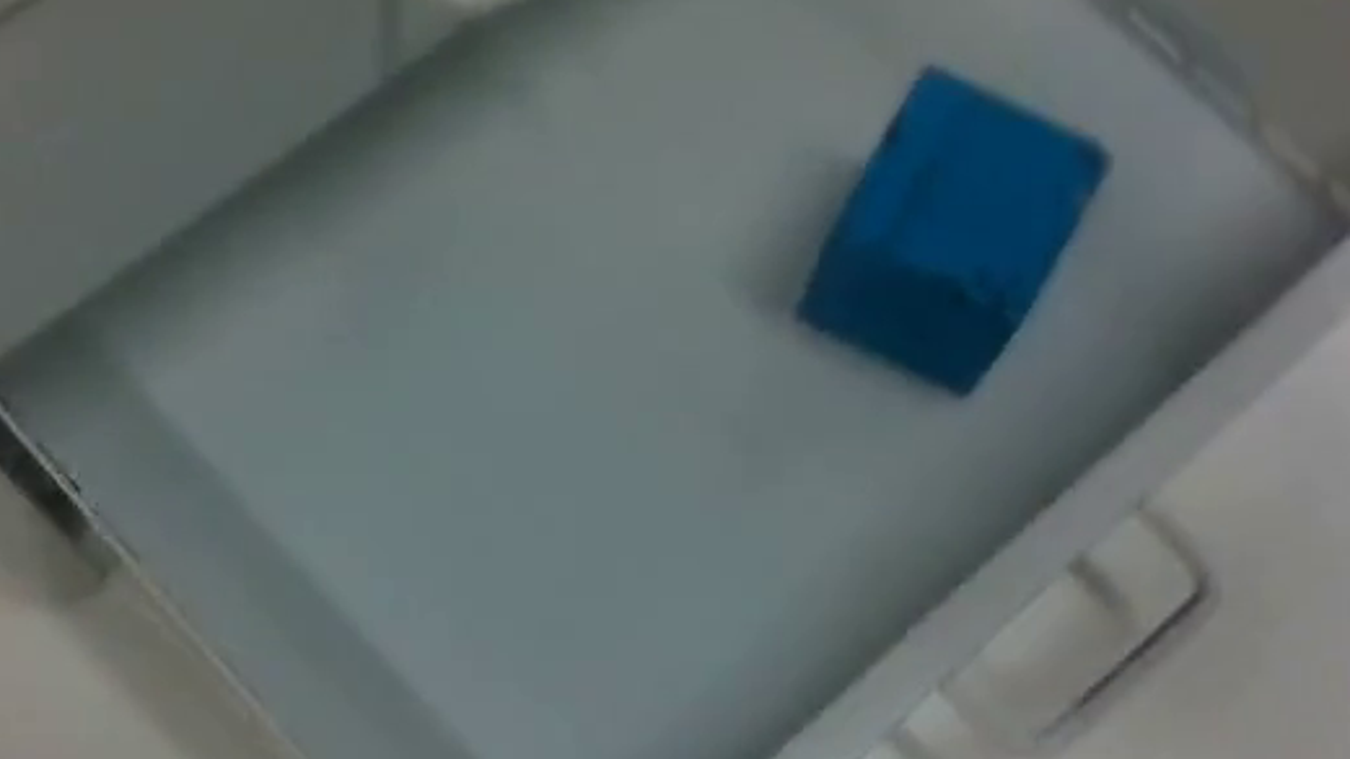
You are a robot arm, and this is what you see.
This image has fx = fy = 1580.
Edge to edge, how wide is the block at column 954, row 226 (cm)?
4.8 cm
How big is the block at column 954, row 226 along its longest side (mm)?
67 mm
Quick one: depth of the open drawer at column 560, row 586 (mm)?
402 mm
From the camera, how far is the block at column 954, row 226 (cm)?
36.4 cm
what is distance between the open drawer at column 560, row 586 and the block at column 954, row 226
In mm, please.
128 mm
